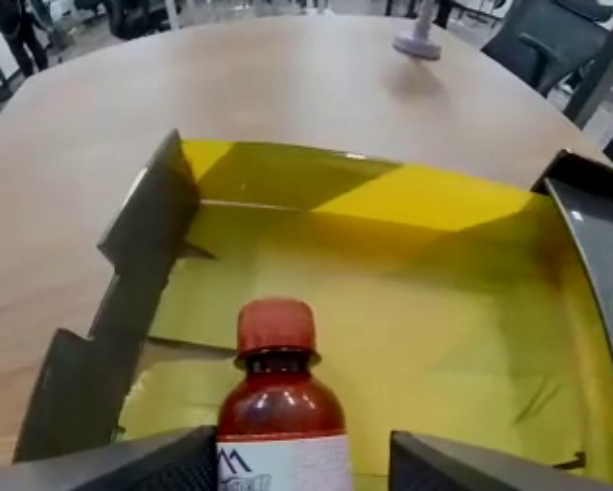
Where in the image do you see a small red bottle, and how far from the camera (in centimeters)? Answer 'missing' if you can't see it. (286, 488), 6.5 cm
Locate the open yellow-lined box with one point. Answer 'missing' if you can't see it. (439, 294)
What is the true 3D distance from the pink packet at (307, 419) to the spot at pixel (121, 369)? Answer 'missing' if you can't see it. missing
